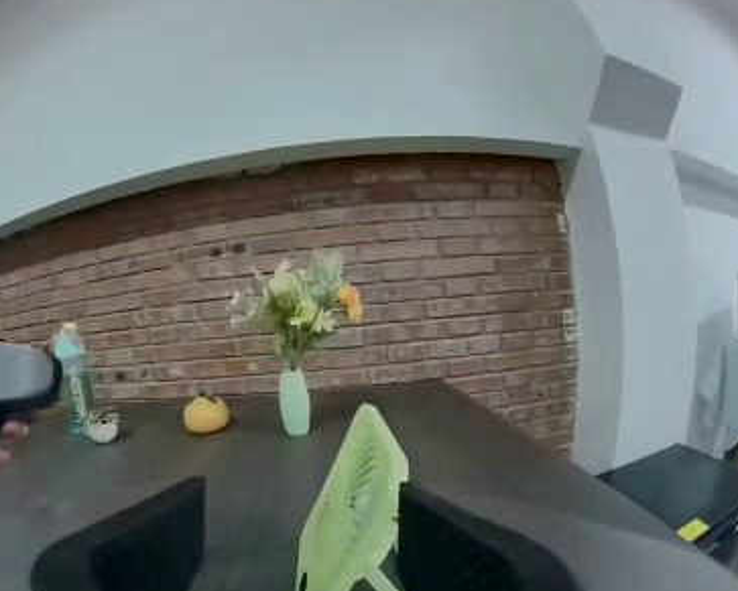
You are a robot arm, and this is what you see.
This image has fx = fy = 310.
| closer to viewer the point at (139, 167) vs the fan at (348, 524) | The fan at (348, 524) |
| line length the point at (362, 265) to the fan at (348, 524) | 77.2 centimetres |
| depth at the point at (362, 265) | 89.6 centimetres |
